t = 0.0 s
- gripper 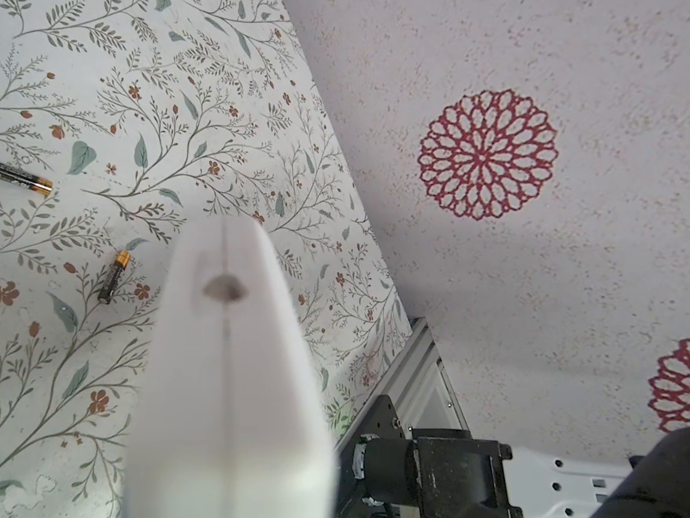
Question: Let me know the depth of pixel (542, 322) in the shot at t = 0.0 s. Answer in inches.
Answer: 27.7 in

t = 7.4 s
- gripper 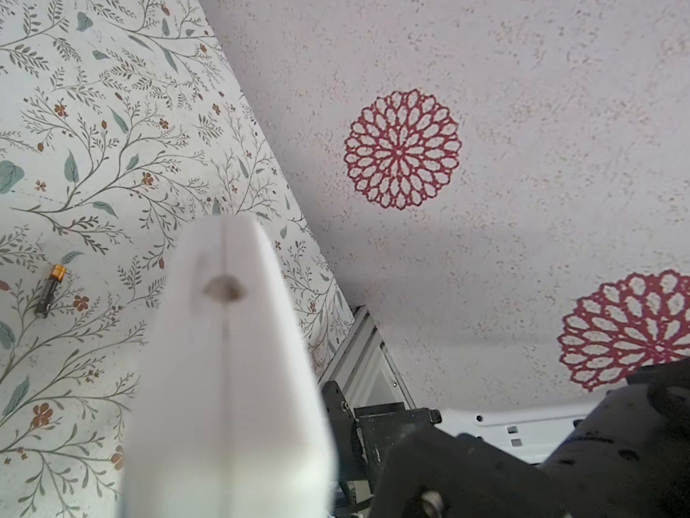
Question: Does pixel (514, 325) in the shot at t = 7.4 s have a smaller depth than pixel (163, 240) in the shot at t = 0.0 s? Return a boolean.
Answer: false

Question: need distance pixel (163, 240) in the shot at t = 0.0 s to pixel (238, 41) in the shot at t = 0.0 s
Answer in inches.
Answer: 12.1 in

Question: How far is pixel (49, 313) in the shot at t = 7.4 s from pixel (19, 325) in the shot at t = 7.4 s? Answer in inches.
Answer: 1.0 in

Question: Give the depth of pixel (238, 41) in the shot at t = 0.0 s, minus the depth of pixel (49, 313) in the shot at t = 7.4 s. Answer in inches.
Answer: 9.7 in

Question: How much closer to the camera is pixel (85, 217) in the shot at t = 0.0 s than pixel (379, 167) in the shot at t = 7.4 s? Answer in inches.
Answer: 16.9 in

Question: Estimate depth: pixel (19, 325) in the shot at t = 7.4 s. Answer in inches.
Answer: 9.7 in

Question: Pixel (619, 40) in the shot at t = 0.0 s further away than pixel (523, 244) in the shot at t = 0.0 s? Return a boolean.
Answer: false

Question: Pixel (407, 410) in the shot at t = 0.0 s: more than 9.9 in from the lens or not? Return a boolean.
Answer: true

